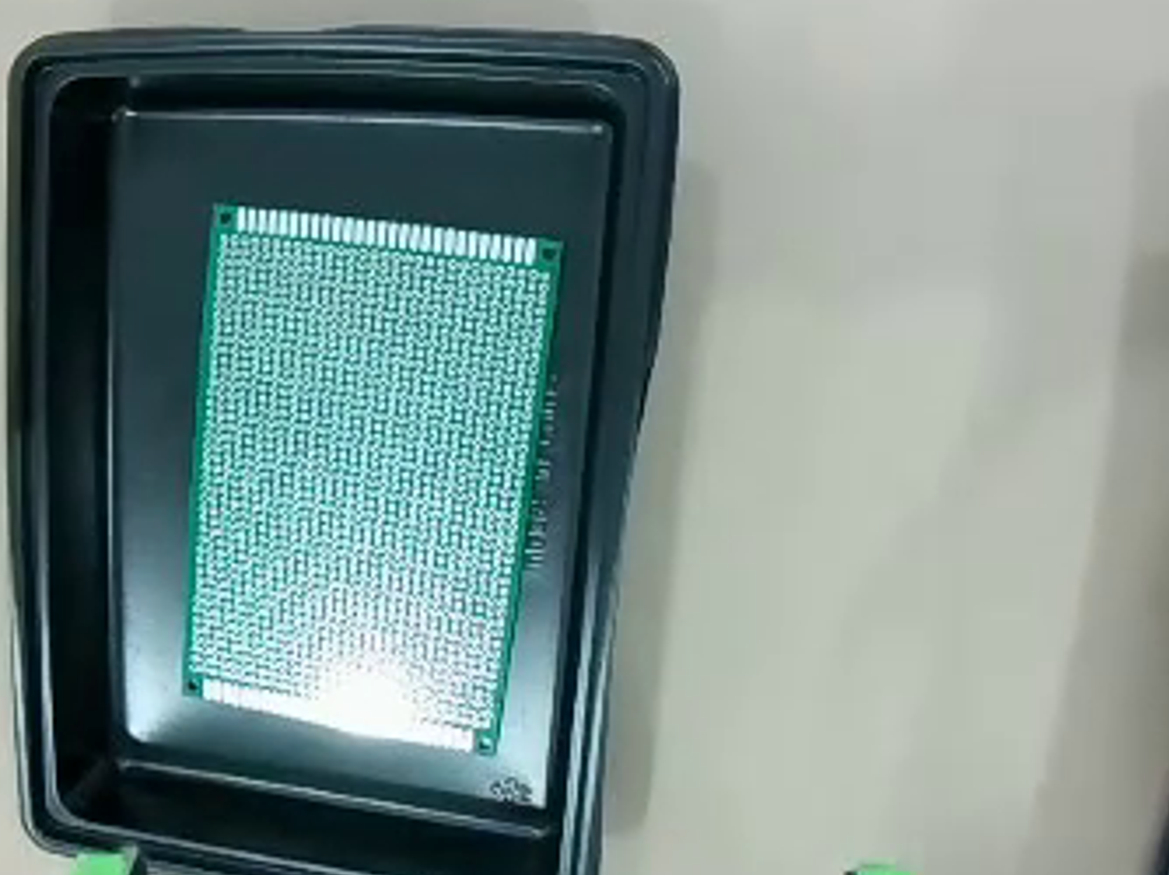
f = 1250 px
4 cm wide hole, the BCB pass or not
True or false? False
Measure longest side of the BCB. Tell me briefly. Best guess, 12.0 cm.
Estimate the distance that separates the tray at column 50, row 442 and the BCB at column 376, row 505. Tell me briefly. Around 7.5 cm, point to point.
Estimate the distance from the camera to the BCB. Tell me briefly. Roughly 28.4 cm from the viewpoint.
